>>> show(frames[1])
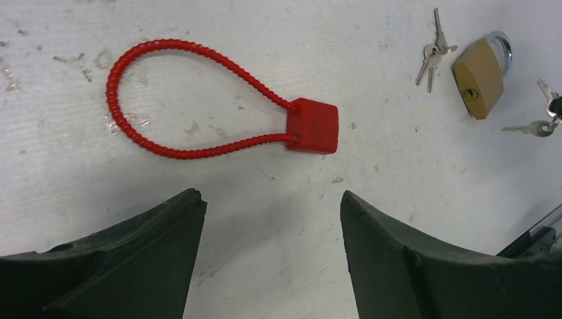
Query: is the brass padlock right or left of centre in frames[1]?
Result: Right
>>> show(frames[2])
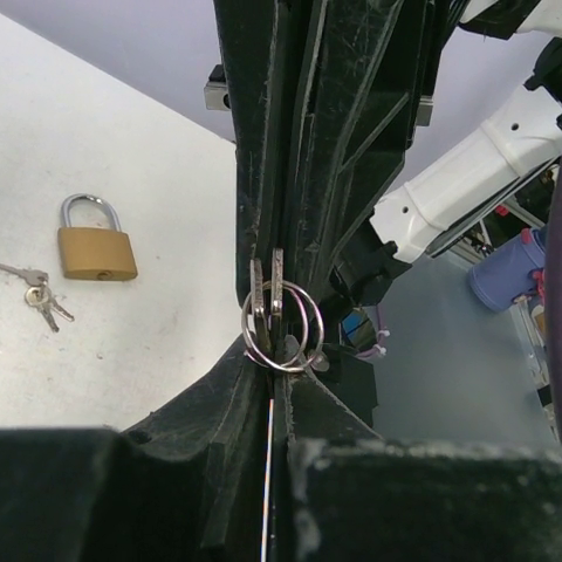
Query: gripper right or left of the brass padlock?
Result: Right
